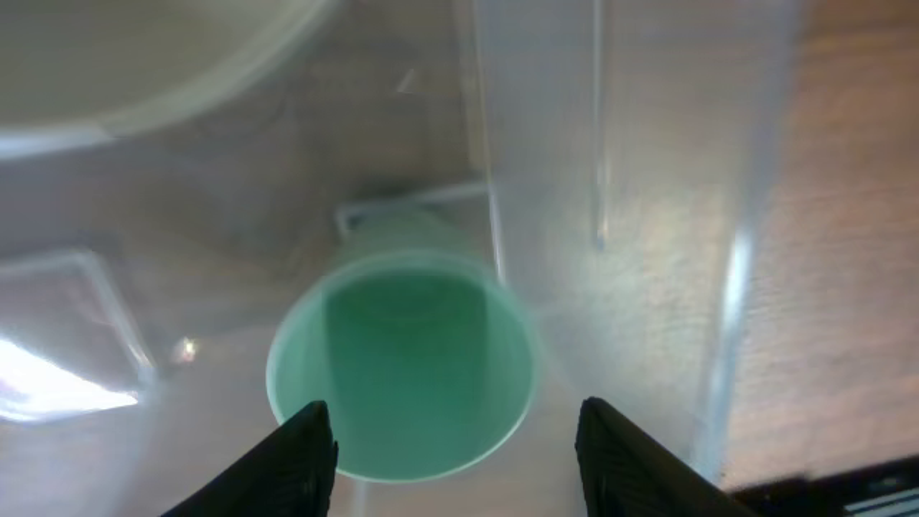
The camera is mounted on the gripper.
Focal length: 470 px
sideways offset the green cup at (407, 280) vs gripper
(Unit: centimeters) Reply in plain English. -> The sideways correction needed to align the end effector with the green cup at (407, 280) is 2.4 cm to the left.
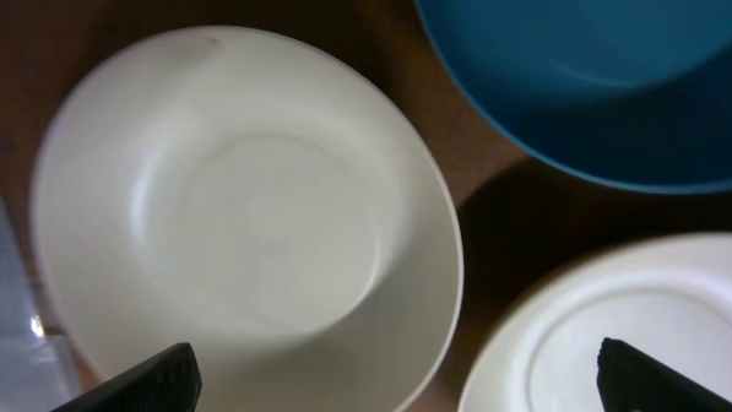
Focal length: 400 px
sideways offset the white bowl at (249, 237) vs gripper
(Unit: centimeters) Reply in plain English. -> The sideways correction needed to align the end effector with the white bowl at (249, 237) is 7.9 cm to the left.
